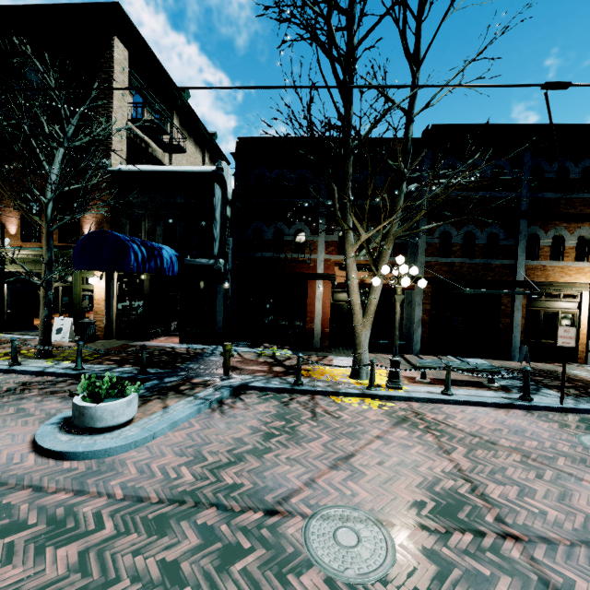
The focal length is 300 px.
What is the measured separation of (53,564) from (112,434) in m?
2.37

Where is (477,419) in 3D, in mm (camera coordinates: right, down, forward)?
(4187, 2858, 6750)

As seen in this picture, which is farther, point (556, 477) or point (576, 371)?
point (576, 371)

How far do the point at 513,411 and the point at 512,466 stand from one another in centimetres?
296

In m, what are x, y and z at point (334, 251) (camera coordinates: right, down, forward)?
(1.80, -2.01, 13.55)

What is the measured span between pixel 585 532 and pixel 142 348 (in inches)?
370

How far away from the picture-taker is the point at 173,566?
9.74 ft

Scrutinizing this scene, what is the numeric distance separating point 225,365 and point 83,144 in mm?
10728

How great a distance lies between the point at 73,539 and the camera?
3.22m

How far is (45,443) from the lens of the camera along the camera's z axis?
15.6 feet

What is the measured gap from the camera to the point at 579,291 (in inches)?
486

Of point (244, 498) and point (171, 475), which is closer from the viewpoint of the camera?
point (244, 498)

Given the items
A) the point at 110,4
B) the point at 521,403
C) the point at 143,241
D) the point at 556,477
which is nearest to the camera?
the point at 556,477

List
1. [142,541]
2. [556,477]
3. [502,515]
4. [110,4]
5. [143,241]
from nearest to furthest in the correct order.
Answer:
1. [142,541]
2. [502,515]
3. [556,477]
4. [143,241]
5. [110,4]

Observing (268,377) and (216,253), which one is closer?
(268,377)

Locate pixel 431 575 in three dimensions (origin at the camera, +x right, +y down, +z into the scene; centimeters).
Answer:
(139, 284, 299)

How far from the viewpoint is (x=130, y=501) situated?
12.5ft

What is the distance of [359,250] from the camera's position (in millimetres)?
13625

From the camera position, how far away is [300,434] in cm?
573

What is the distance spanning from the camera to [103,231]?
9.12 metres

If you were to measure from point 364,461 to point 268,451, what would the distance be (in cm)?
163

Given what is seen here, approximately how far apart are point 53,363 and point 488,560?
11.3 m

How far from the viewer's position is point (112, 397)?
554 centimetres
